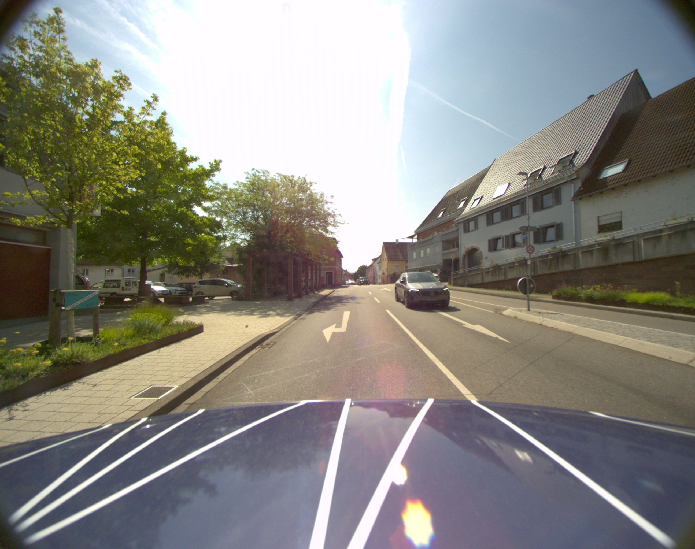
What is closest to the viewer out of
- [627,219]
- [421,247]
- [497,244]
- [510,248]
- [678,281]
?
[678,281]

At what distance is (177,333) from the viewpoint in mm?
5654

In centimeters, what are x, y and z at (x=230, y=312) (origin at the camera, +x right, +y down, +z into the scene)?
(-518, 154, 1070)

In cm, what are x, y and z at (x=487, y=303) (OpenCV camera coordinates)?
(707, 131, 1246)

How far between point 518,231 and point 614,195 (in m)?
7.05

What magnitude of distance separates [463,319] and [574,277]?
36.9ft

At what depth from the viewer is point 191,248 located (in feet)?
36.4

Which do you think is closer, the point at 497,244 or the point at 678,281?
the point at 678,281

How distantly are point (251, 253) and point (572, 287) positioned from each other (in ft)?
62.0

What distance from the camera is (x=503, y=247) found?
2407 centimetres

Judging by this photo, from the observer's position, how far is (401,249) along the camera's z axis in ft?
191

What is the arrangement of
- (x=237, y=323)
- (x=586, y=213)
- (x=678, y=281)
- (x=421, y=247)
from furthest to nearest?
(x=421, y=247)
(x=586, y=213)
(x=678, y=281)
(x=237, y=323)

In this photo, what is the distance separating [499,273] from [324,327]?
1746cm

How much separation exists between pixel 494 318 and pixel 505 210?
2048 centimetres

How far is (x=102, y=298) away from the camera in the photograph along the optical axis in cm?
1939

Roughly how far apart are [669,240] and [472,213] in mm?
18013

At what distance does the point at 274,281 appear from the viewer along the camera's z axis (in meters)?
19.7

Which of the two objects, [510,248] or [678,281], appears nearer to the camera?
[678,281]

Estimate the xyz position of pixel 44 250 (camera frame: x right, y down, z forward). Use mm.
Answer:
(-8271, -722, 6623)

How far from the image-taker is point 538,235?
20649 millimetres

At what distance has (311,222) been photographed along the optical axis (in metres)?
20.0

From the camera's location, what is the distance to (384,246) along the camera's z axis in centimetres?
6078
